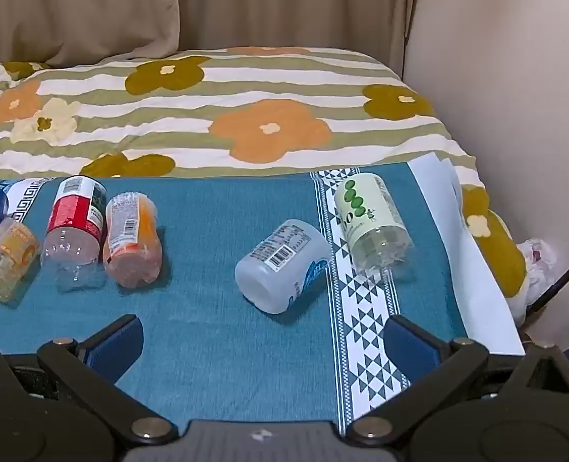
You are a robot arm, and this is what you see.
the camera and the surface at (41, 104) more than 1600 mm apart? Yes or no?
No
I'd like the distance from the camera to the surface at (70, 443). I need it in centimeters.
Maybe 4.7 cm.
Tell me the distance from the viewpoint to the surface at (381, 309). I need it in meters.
Its depth is about 0.351 m.
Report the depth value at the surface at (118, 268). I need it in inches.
Roughly 12.8 in from the viewpoint.
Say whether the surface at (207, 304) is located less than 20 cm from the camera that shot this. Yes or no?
No
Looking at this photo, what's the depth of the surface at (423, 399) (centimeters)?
Roughly 6.6 cm.
